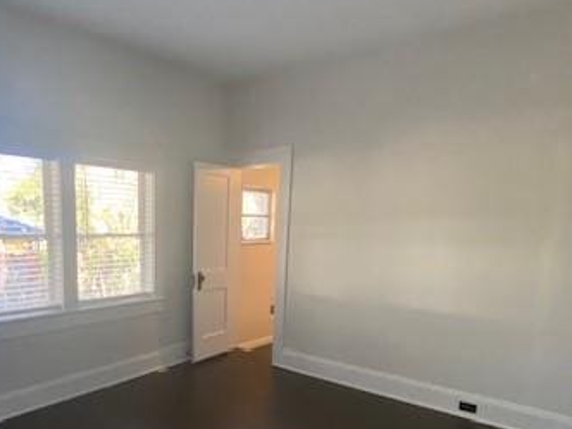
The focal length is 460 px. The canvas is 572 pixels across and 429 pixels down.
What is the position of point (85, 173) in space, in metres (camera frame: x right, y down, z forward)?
(-1.67, -0.34, 3.65)

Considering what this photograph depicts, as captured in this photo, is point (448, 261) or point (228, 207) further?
point (228, 207)

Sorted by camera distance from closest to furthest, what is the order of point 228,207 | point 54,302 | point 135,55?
point 54,302
point 135,55
point 228,207

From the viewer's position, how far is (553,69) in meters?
3.63

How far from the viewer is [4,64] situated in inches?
120

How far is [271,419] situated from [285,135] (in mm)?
2707

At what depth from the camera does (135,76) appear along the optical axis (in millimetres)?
4063

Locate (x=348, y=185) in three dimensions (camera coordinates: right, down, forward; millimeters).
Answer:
(516, -227, 4401)

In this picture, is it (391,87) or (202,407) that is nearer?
(202,407)

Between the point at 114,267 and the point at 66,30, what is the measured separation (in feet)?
6.29

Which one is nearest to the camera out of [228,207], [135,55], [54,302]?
[54,302]

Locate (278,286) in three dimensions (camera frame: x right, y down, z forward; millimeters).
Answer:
(-108, 763, 4729)

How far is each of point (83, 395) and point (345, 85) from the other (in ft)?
11.6

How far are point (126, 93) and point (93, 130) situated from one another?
51 cm

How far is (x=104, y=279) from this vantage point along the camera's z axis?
3.80m

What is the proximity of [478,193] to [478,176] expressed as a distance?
0.13 m

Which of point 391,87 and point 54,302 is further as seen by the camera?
point 391,87

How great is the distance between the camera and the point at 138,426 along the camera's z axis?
301 cm

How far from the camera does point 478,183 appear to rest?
3.84 meters

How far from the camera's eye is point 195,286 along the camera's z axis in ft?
15.0

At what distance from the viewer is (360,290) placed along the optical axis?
4.29 m

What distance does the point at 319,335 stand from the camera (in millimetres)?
4479

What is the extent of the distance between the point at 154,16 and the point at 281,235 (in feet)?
7.45
